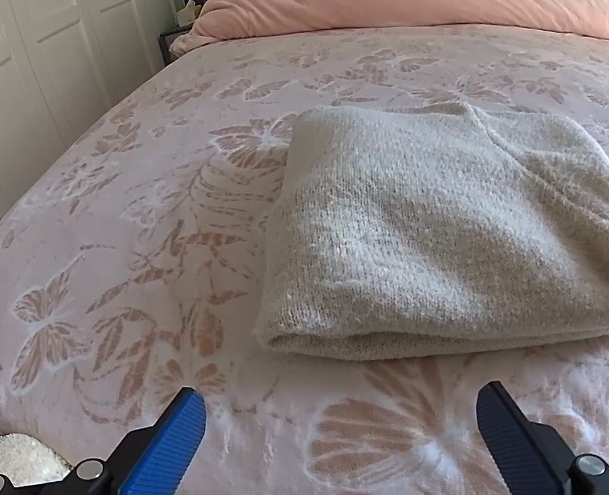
| beige knit sweater visible | Yes. |
| the pink butterfly bedspread near 102,275 depth (from camera) | 30 cm. |
